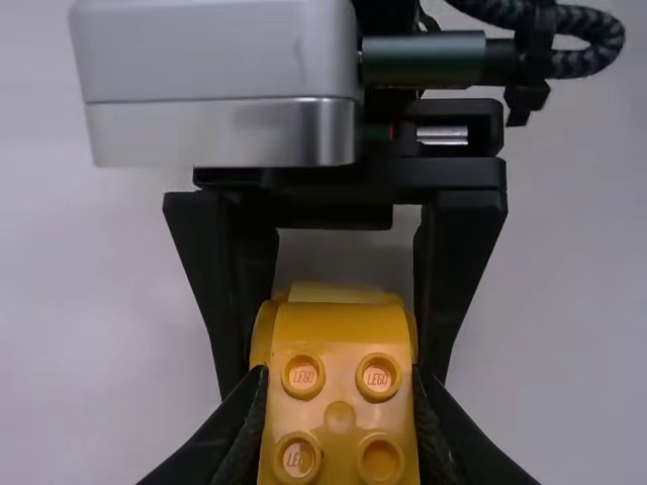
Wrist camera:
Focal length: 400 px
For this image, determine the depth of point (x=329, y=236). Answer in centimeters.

19.4 centimeters

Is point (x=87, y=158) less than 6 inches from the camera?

nope

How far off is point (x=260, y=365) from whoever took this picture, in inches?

3.6 inches

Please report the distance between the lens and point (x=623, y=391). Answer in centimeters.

15.0 centimeters

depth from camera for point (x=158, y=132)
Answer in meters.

0.060 meters

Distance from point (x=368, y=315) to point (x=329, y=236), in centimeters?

9.7 centimeters

